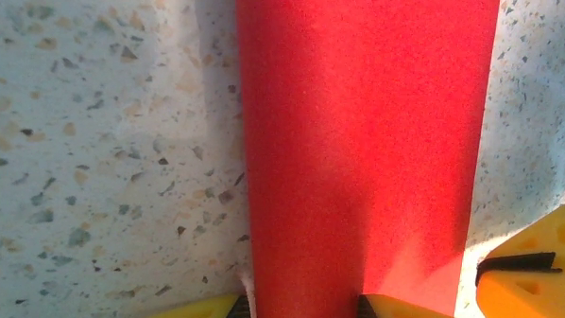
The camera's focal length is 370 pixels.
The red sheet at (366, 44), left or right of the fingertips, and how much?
Right 0.5 inches

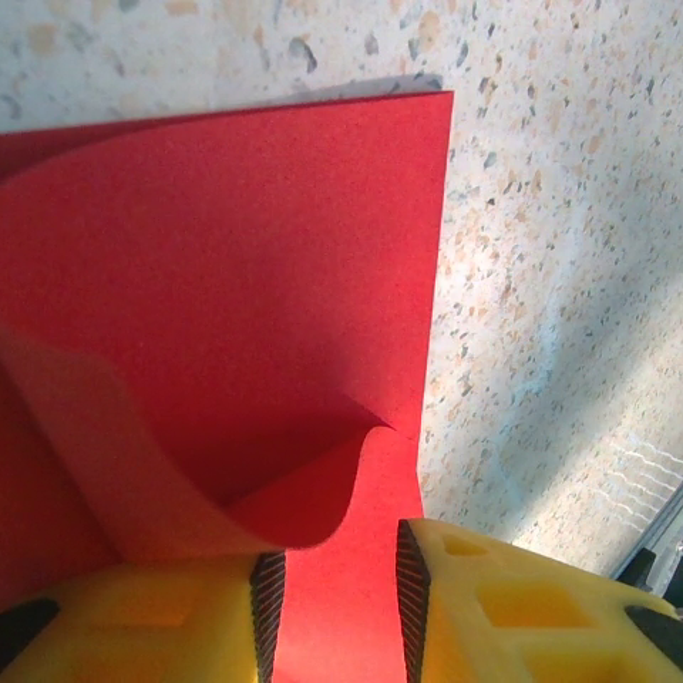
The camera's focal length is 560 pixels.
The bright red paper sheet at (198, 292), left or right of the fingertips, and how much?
Left 0.7 inches

